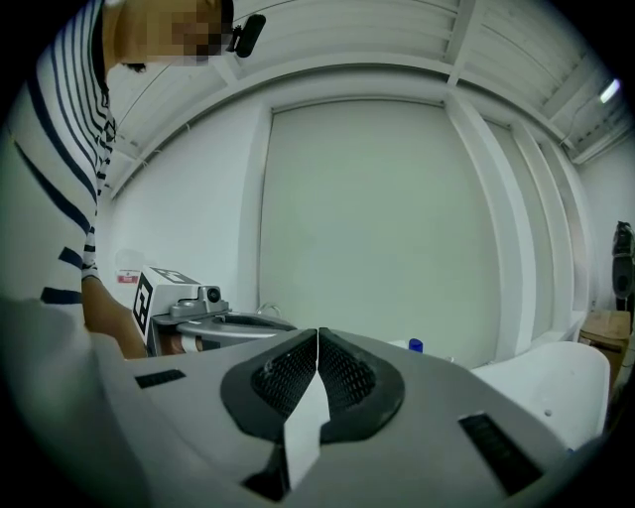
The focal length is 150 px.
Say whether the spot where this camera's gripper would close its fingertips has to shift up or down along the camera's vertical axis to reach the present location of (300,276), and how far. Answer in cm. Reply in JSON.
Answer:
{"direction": "down", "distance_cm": 5.8}

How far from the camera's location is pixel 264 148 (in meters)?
0.912

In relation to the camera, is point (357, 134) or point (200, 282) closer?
point (200, 282)

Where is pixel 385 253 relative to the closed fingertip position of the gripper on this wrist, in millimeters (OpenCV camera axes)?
(350, -63, 625)

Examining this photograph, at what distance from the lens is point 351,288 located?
739mm

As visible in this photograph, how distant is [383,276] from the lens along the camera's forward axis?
0.720 meters

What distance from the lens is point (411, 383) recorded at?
0.138 ft

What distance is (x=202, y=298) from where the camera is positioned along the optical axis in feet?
0.479

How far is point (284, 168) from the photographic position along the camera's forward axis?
893 mm

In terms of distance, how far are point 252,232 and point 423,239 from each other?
3.099 feet

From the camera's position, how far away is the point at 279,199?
0.867 metres

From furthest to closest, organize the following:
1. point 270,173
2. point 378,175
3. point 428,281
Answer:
1. point 270,173
2. point 378,175
3. point 428,281

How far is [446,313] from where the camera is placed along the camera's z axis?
25.06 inches

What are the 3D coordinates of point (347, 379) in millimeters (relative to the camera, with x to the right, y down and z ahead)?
(15, 64, 64)

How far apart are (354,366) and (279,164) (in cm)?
111.6

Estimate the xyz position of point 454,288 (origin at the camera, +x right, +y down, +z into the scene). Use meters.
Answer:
(0.747, 0.180, 0.644)

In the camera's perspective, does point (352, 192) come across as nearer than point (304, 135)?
Yes

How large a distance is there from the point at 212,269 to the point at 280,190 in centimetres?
60.4

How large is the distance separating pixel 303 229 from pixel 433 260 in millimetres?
728

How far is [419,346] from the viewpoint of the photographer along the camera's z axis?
0.988ft

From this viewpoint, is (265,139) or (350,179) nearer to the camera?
(350,179)

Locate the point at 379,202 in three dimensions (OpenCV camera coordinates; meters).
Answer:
(0.335, -0.290, 0.766)

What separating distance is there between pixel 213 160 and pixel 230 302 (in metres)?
0.967

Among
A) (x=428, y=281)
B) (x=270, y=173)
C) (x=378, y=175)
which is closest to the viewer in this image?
(x=428, y=281)

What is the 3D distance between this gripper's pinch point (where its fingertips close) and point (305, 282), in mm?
683

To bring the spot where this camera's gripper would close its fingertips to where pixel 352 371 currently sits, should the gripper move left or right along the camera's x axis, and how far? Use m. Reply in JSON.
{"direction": "right", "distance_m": 0.024}

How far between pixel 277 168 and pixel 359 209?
617 millimetres
